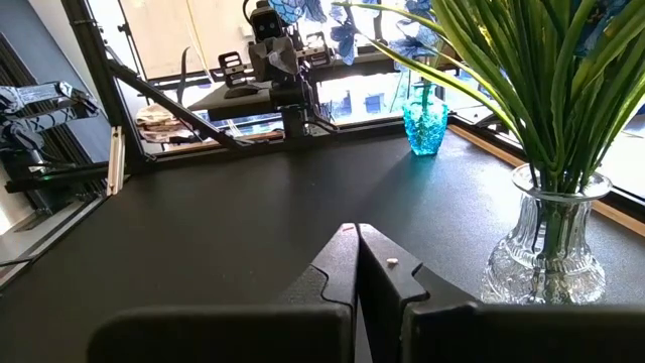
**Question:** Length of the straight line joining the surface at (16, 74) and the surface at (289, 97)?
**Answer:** roughly 3.080 m

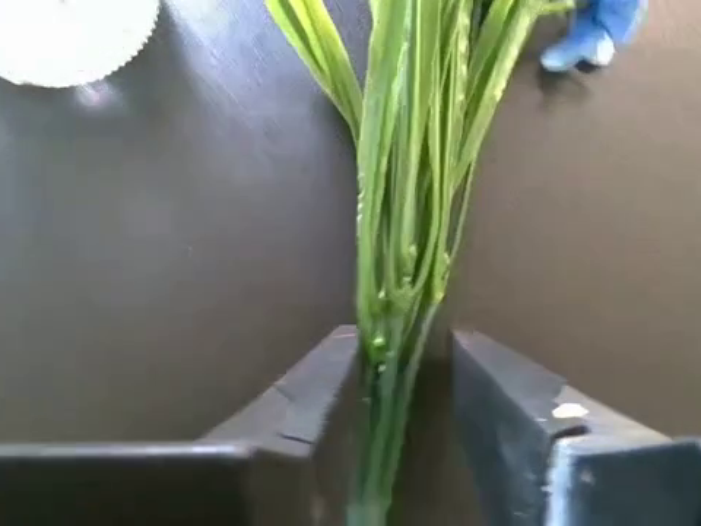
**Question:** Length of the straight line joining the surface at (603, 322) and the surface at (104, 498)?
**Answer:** roughly 0.126 m

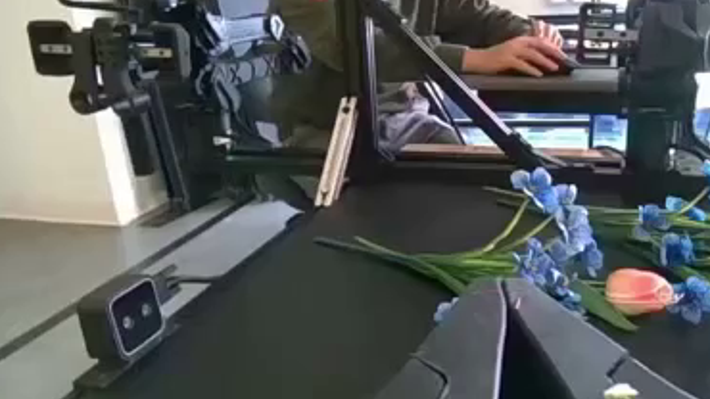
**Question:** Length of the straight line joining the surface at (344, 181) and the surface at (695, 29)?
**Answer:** roughly 0.471 m

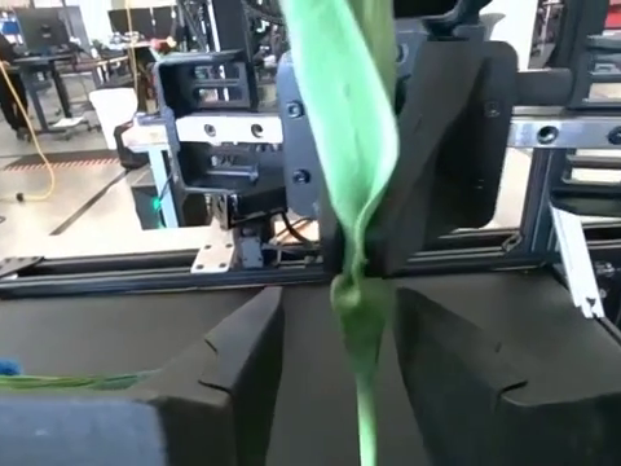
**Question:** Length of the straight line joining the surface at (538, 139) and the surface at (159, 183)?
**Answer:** roughly 1.657 m

